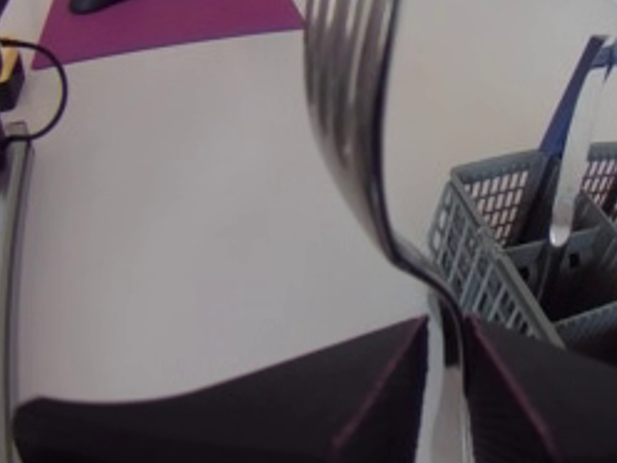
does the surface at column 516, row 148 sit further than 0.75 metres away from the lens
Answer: No.
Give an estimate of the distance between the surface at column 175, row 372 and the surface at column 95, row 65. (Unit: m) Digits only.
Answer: 0.411
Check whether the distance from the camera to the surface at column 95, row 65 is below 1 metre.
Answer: Yes.
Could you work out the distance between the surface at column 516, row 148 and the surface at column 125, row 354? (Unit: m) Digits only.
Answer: 0.400
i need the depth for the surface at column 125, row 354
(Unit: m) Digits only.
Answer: 0.364
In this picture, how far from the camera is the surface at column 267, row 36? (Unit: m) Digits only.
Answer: 0.660
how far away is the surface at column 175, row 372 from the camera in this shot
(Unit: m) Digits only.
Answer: 0.357
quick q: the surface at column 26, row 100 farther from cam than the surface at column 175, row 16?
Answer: No.
